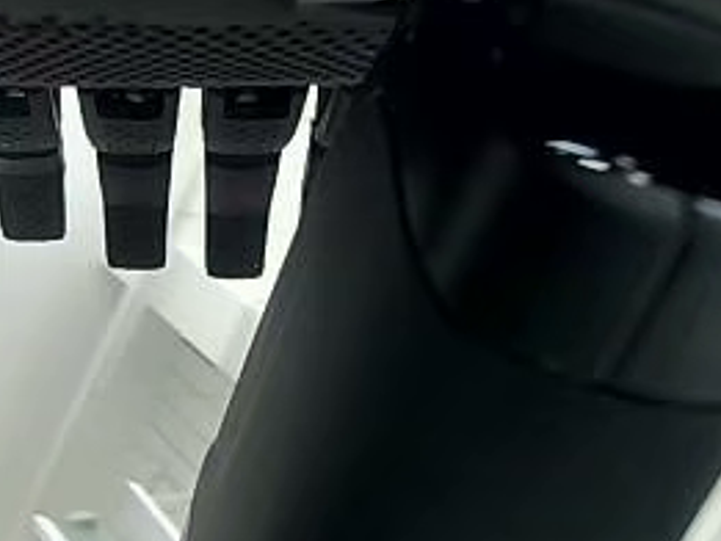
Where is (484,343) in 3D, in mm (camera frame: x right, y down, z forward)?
(8, 5, 63)

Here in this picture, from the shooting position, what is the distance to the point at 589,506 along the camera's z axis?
0.231ft

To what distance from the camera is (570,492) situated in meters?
0.070

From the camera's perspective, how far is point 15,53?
79 mm

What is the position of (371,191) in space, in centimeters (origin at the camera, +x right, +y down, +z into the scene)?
(0.1, -0.6, 6.6)

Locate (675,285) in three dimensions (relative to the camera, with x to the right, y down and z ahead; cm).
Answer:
(2.1, 0.1, 6.2)

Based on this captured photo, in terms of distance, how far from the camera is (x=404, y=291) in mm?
64

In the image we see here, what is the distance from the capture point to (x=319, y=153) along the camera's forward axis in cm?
8.7

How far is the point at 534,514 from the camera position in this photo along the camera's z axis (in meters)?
0.070

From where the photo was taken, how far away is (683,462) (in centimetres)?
7.1

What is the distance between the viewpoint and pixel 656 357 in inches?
2.54

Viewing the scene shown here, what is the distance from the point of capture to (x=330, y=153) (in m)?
0.071
